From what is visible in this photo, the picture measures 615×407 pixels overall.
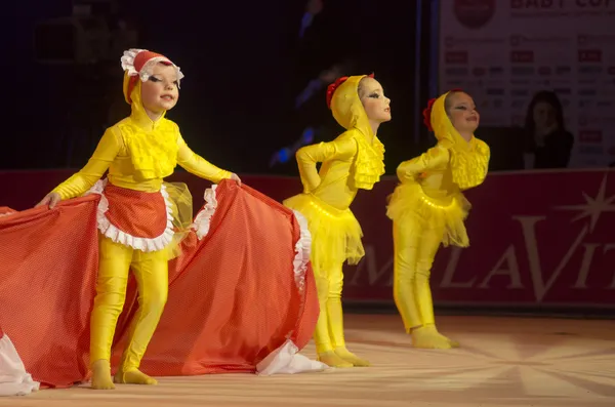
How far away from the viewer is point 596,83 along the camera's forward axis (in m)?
19.9

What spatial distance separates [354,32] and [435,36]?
2.63 feet

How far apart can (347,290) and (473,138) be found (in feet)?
13.8

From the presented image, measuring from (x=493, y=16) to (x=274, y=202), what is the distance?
26.6ft

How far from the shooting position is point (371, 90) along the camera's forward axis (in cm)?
1302

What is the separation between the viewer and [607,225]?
17.8m

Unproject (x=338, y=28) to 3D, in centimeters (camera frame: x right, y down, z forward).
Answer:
(27, -154, 2069)

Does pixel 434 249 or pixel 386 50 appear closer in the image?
pixel 434 249

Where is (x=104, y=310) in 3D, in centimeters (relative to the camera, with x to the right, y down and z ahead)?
(-94, 49, 1085)

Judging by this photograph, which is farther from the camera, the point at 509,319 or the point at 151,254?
the point at 509,319

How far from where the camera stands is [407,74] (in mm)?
20328

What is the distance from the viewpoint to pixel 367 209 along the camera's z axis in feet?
61.8

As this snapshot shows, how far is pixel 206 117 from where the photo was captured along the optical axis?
2128 centimetres

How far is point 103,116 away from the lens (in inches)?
804

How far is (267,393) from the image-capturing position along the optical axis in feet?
34.7

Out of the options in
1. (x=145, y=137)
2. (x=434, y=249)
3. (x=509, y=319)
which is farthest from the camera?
(x=509, y=319)

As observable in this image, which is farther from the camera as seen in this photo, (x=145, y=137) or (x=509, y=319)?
(x=509, y=319)

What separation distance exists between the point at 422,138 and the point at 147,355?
8933mm

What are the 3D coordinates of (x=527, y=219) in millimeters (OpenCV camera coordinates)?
(1696, 127, 18201)

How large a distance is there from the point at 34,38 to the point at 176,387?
10762 mm

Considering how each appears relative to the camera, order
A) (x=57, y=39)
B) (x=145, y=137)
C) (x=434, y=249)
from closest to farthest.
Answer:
(x=145, y=137) → (x=434, y=249) → (x=57, y=39)

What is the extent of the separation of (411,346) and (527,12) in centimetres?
590

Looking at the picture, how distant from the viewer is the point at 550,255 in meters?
18.0
